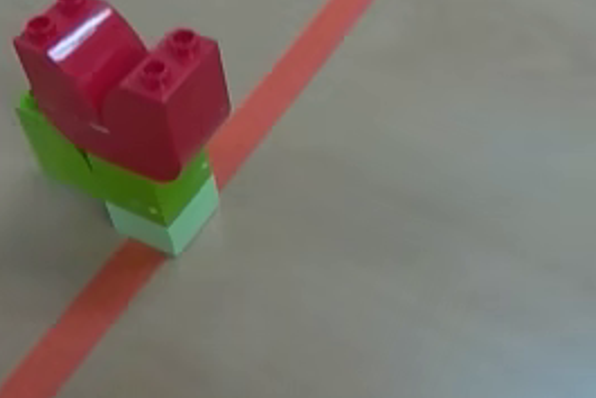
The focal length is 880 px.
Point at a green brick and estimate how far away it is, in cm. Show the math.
Pixel: (61, 160)
Edge pixels: (16, 111), (89, 190)
Span in pixels = √((89 − 16)² + (190 − 111)²) = 108 px
Real span ≈ 4.2 cm
Depth = focal length × real span / span in pixels = 880 × 4.2 / 108 = 34.2 cm
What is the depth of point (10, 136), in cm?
39.9
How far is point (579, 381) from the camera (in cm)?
32.9
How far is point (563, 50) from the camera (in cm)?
43.1
